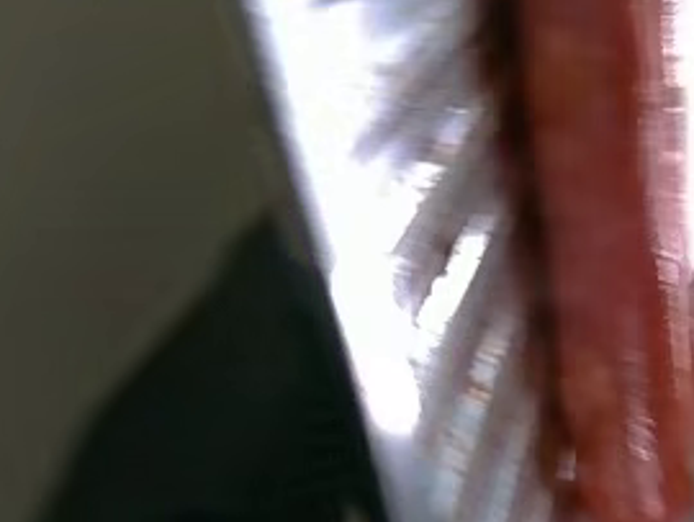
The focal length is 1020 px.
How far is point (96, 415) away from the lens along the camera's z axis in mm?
75

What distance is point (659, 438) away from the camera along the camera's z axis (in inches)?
4.68

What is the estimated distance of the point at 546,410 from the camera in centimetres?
11.7

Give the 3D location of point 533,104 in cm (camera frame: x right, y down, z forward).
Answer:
(2.1, -1.8, 11.3)

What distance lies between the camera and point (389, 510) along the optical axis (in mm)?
76

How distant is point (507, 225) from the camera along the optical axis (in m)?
0.109

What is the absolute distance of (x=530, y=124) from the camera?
0.114 meters

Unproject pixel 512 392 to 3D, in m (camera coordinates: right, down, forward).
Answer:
(0.017, 0.014, 0.108)

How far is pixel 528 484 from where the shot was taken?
4.36 inches

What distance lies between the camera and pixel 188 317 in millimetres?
82

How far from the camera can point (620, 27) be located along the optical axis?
4.29 inches
